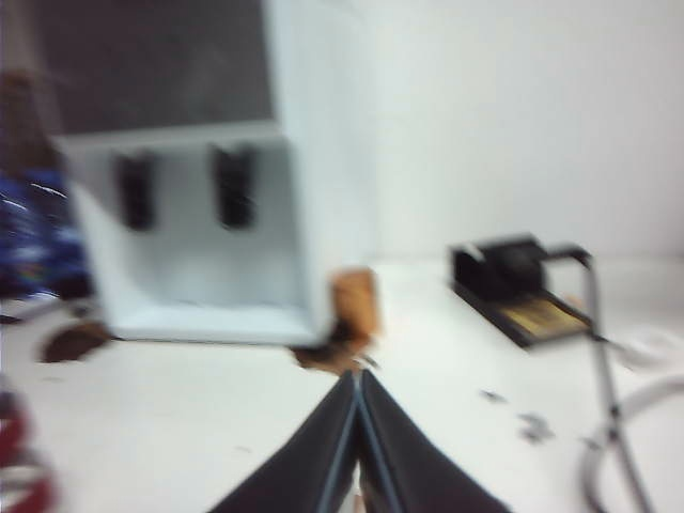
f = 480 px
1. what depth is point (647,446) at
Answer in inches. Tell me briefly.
Around 13.8 inches.
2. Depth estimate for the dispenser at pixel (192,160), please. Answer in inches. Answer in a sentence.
That's 19.2 inches.
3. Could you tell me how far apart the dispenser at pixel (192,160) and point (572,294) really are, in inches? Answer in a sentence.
The distance is about 17.7 inches.
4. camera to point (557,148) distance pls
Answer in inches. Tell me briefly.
25.3 inches from the camera.
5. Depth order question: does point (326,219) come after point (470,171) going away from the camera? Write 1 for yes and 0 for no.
0
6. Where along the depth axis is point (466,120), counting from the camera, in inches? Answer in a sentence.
It's about 25.6 inches away.
